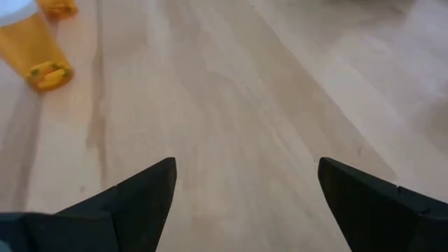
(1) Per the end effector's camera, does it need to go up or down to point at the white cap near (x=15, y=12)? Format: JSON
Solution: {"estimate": "up"}
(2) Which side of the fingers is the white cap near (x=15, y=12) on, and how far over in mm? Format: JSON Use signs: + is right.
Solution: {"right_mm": -150}
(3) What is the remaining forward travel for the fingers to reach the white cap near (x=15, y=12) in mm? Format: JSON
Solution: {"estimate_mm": 71}
